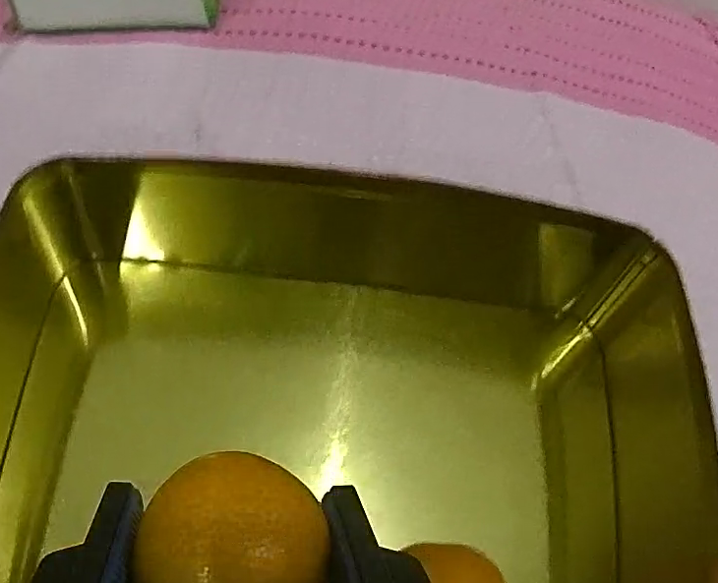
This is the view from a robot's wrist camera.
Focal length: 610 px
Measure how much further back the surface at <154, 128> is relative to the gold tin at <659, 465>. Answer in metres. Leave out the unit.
0.072
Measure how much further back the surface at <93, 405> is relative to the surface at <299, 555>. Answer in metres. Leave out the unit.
0.059
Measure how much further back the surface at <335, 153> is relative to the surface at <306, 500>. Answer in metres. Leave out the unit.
0.119
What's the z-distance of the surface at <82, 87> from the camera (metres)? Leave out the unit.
0.222
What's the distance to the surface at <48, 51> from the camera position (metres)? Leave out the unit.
0.233
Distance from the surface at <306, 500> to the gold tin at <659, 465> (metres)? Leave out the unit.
0.099
